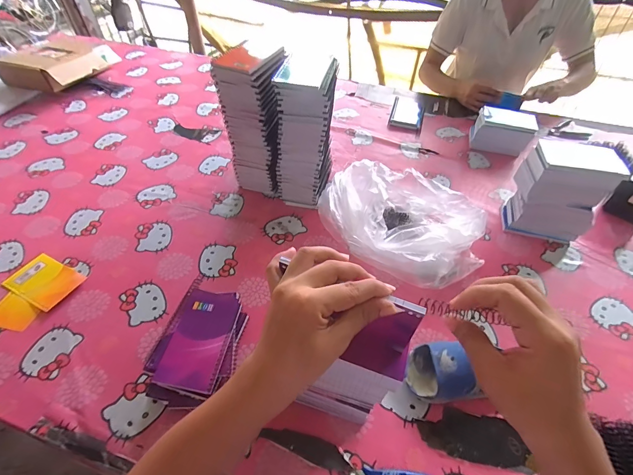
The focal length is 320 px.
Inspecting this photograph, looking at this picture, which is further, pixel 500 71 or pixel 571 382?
pixel 500 71

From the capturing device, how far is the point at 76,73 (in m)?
1.02

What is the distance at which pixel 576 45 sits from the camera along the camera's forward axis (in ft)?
3.49

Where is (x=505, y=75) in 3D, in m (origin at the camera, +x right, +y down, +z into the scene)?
(0.663, -0.569, 1.136)

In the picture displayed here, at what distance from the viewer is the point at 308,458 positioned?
1.417 ft

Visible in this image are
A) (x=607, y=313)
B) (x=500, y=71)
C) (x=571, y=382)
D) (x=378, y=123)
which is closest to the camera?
(x=571, y=382)

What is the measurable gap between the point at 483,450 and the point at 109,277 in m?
0.67

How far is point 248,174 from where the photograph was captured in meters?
0.74

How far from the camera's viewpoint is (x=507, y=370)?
222 mm

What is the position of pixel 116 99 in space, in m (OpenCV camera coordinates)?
(-0.644, -0.444, 1.045)

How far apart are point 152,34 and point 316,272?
90.95 inches

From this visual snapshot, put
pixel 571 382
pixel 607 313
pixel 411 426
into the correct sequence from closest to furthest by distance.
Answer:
pixel 571 382, pixel 411 426, pixel 607 313

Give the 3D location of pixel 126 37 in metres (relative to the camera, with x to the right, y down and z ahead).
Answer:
(-1.069, -1.128, 1.827)

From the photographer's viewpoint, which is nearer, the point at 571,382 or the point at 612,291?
the point at 571,382

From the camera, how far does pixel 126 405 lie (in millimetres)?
468

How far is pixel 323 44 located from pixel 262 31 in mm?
346

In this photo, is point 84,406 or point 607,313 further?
point 607,313

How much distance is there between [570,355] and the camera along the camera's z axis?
0.663 feet

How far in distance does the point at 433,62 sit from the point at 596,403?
1123 mm

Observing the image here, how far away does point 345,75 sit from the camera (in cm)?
173.0

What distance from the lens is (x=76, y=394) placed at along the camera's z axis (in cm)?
47.5

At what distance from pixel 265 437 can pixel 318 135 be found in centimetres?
49.6

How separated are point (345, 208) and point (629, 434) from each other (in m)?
0.54
